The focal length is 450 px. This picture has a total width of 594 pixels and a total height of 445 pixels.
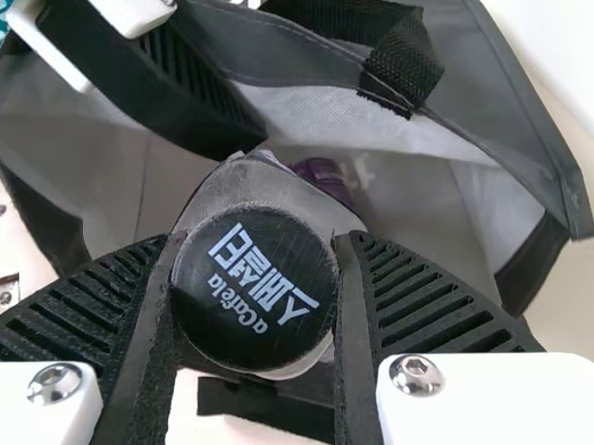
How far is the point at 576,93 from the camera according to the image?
412mm

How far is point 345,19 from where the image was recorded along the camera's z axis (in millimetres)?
231

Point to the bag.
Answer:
(418, 184)

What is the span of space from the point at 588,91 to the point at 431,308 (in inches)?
16.38

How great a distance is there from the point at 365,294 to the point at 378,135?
12.7cm

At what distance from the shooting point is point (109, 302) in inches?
3.46

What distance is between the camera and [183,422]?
34.0cm

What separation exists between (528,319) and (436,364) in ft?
1.078

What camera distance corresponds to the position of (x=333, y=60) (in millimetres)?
178

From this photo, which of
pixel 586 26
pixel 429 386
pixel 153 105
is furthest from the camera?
pixel 586 26

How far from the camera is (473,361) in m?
0.066

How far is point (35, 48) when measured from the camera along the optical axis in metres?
0.154

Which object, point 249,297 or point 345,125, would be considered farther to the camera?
point 345,125

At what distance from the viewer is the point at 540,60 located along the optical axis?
1.449 ft

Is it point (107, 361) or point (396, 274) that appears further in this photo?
point (396, 274)

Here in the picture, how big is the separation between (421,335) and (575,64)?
0.429 meters

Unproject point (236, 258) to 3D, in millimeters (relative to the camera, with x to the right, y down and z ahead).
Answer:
(-13, 8, 96)

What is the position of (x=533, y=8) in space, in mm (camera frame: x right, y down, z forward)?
(227, -206, 423)

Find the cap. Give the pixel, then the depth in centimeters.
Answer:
(254, 290), 9.6 centimeters
